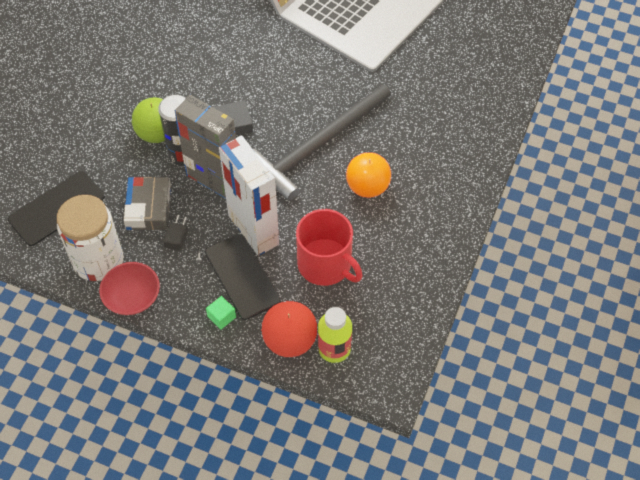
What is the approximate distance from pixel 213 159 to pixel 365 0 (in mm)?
512

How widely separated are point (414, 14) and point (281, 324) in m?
0.72

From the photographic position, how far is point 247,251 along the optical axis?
1.65 m

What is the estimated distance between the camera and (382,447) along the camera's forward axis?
7.307 ft

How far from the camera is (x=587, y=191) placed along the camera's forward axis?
257.9 cm

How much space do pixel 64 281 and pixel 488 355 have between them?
109.0cm

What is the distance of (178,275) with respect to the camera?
5.351 feet

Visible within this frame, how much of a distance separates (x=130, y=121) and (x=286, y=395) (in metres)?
0.79

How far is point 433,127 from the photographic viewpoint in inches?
70.32

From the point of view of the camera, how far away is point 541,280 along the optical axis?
244.5 cm

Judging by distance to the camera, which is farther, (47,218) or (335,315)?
(47,218)

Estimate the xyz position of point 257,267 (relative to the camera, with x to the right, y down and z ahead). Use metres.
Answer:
(-0.100, 0.044, 1.629)

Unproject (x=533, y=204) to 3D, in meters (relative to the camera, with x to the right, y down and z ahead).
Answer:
(0.537, -0.089, 2.558)

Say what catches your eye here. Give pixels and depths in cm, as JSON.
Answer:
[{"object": "jar", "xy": [89, 237], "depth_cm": 151.7}, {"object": "mug", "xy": [326, 240], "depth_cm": 166.1}]

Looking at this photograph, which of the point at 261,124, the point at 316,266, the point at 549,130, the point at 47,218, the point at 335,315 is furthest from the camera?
the point at 549,130

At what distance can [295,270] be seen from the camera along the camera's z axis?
163.6cm

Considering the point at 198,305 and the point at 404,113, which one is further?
the point at 404,113

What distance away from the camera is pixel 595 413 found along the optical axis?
2.27 metres
